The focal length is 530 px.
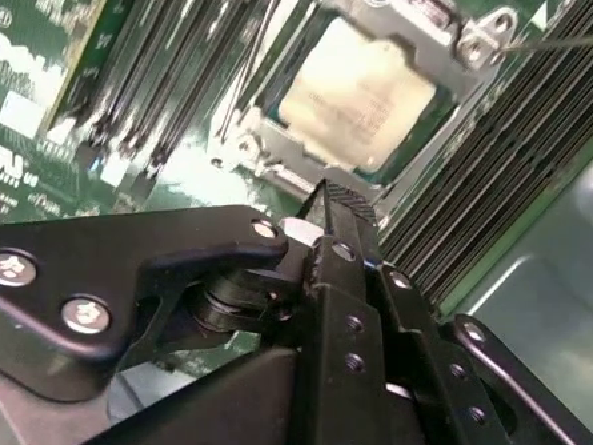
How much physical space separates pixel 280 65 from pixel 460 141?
72mm

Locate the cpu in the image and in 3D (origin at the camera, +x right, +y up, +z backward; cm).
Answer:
(359, 93), at (2.1, 4.4, -18.2)

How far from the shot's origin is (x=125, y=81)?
18.3cm

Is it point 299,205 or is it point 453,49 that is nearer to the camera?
point 453,49

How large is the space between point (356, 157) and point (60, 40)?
0.11 m

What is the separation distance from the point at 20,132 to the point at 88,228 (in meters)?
0.13

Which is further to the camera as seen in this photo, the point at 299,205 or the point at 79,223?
the point at 299,205

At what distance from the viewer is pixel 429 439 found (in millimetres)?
85

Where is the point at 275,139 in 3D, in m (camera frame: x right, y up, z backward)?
(-0.008, 0.030, -0.190)

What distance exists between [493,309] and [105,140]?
16.3cm

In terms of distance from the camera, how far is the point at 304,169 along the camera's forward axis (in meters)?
0.20

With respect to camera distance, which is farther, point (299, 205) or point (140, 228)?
point (299, 205)

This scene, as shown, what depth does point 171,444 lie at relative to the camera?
64 mm

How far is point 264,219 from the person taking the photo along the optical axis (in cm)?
12.0

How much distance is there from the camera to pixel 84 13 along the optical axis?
176mm

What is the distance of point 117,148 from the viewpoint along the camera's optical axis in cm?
18.4

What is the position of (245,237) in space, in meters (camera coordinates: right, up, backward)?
(-0.010, -0.003, -0.110)

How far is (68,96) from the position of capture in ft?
0.53
